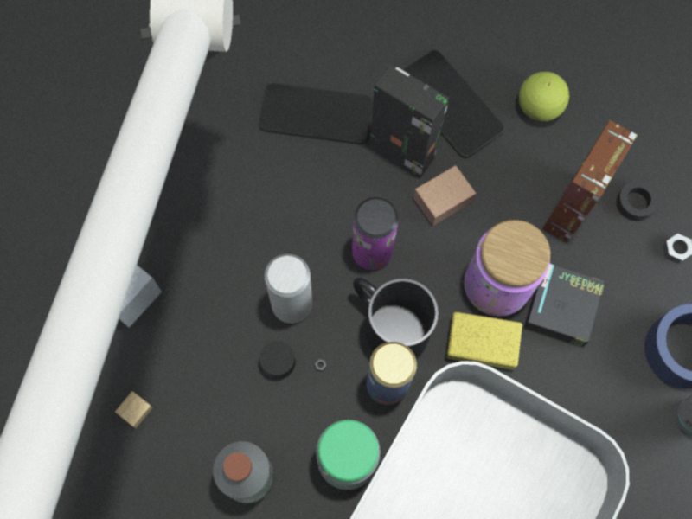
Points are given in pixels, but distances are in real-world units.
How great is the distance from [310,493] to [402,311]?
0.842ft

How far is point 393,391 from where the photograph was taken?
1.061m

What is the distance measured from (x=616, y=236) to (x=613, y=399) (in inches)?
8.65

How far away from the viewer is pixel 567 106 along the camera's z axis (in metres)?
1.293

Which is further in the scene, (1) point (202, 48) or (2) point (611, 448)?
(2) point (611, 448)

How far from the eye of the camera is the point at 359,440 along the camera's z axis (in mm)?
1040

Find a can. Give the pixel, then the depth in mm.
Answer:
[289, 288], 1068 mm

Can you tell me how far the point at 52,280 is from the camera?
1207 millimetres

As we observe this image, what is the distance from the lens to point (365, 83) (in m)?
1.301

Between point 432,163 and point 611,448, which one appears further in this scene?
point 432,163

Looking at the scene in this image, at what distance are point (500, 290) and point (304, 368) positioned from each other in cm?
27.0

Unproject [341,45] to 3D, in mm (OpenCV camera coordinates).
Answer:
(-7, -307, 1320)

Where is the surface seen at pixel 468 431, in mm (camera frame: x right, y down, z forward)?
(153, 214, 1149)

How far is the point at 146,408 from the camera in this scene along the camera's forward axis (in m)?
1.140

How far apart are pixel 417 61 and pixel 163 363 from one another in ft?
1.792

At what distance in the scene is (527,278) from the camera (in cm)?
107.0

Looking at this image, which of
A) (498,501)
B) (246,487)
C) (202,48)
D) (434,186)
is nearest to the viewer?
(202,48)

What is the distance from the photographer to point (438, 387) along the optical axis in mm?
1165
